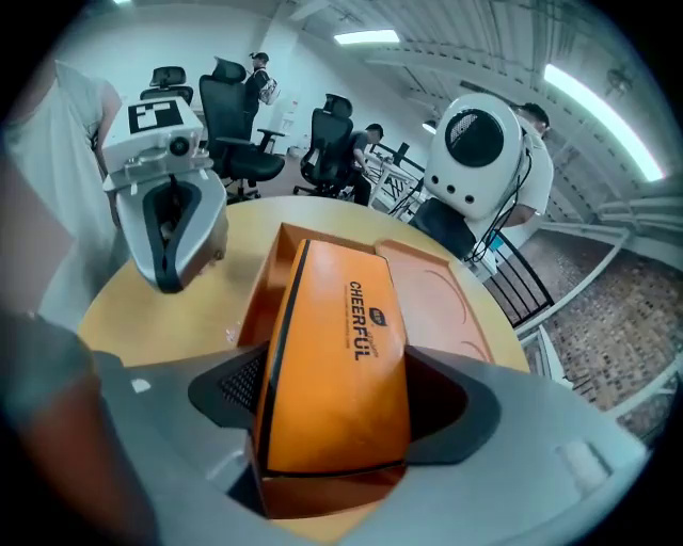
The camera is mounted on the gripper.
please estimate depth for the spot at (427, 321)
The spot at (427, 321) is at a depth of 5.6 inches.
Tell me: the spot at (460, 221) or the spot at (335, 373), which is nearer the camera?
In the depth comparison of the spot at (460, 221) and the spot at (335, 373), the closer one is the spot at (335, 373).
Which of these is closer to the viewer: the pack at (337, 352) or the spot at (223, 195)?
Between the pack at (337, 352) and the spot at (223, 195), the lens is nearest to the pack at (337, 352).
